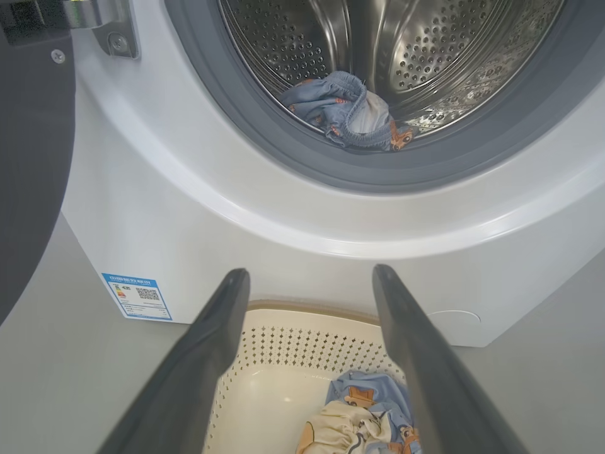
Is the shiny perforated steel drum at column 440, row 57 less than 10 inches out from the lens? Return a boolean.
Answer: false
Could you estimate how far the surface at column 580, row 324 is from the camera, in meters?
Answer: 0.566 meters
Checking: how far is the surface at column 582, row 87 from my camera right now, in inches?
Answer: 8.3 inches
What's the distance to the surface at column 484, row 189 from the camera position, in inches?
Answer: 11.4 inches
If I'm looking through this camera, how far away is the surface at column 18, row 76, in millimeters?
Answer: 158 millimeters
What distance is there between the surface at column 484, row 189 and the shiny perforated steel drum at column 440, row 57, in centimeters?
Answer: 34.5 centimeters
